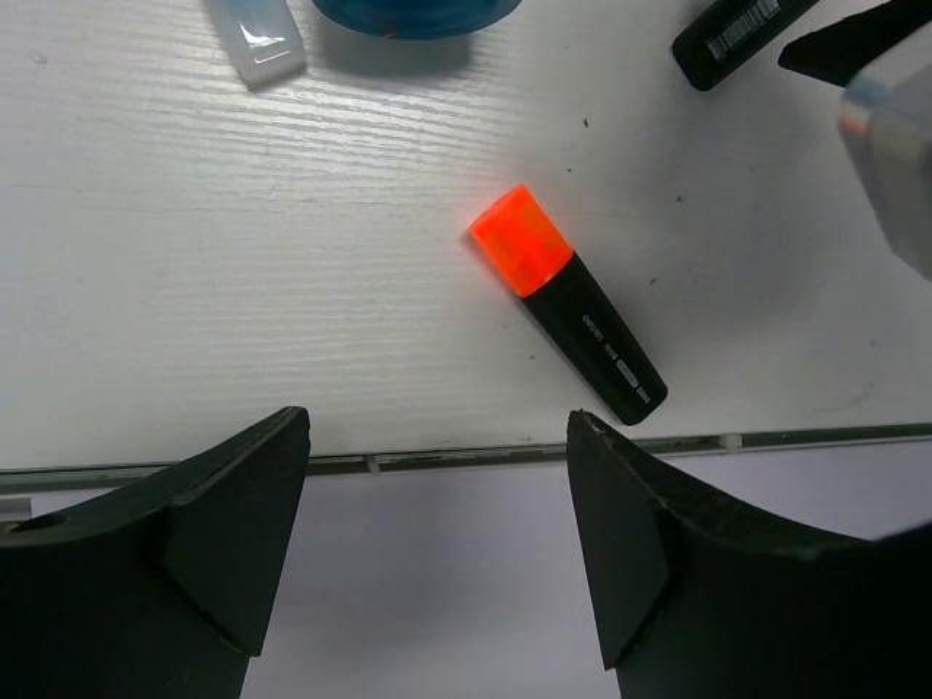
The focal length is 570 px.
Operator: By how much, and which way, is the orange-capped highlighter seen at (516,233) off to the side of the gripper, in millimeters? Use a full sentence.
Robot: Laterally, the orange-capped highlighter seen at (516,233) lies away from the gripper tips by 27 mm to the right.
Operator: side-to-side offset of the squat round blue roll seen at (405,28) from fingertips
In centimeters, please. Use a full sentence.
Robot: I need to move sideways to line up with the squat round blue roll seen at (405,28), and the move is 1.2 cm to the left.
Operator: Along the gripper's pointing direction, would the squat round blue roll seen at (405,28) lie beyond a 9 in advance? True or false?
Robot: false
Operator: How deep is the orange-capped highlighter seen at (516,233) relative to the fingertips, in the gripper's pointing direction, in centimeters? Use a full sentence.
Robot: Projected onto the approach axis, the distance from the fingertips to the orange-capped highlighter seen at (516,233) comes to 8.3 cm.
